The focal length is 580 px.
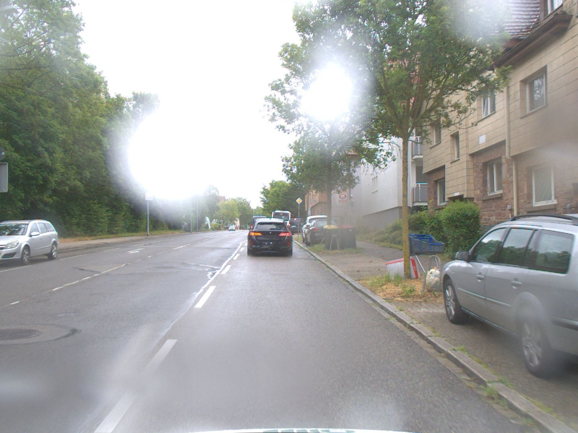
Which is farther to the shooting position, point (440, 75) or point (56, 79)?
point (56, 79)

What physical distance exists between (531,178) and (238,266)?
31.6 feet

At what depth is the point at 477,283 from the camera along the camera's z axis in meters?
7.33

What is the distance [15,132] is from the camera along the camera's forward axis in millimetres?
36731

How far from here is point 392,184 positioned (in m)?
36.4

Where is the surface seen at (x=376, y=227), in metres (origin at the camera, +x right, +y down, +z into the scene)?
(6.16, 0.75, 41.35)

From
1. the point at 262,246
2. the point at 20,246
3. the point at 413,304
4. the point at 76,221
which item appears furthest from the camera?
the point at 76,221

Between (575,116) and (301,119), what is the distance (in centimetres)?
1435

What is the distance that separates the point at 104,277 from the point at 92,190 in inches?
1341

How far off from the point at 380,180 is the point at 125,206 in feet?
90.9

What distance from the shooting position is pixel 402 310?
9688 millimetres

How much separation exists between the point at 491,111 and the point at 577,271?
17.7 m

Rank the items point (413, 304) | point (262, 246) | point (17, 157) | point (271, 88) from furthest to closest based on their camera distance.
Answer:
point (17, 157), point (271, 88), point (262, 246), point (413, 304)

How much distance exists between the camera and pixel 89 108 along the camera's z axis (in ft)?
153

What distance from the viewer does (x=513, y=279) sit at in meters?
6.21

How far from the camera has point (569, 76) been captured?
15621 mm

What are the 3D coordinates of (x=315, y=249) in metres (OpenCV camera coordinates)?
(1.23, 1.44, 27.15)

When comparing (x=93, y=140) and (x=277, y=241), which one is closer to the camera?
(x=277, y=241)

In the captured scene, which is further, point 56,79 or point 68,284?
point 56,79

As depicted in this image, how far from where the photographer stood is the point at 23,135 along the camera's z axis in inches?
1322

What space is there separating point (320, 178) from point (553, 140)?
12924 millimetres

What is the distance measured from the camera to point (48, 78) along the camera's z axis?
1254 inches

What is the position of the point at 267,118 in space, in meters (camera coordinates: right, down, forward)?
(-1.09, -4.84, 30.03)
